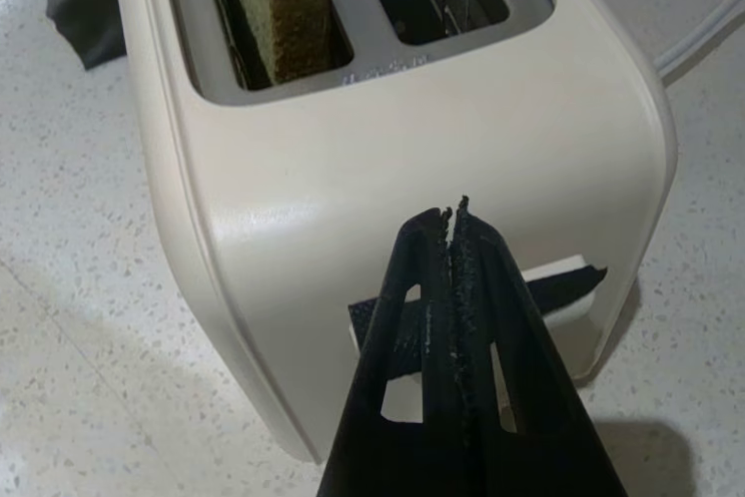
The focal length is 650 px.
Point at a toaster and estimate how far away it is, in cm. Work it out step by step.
Pixel: (486, 99)
Edges: (151, 192), (666, 103)
Size in the image = √((666 - 151)² + (192 - 103)²) = 523 px
Real size ≈ 11.9 cm
Distance from the camera = focal length · real size / size in the image = 650 · 11.9 / 523 = 14.8 cm
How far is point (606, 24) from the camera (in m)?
0.16
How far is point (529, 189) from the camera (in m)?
0.14
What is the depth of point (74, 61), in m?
0.38
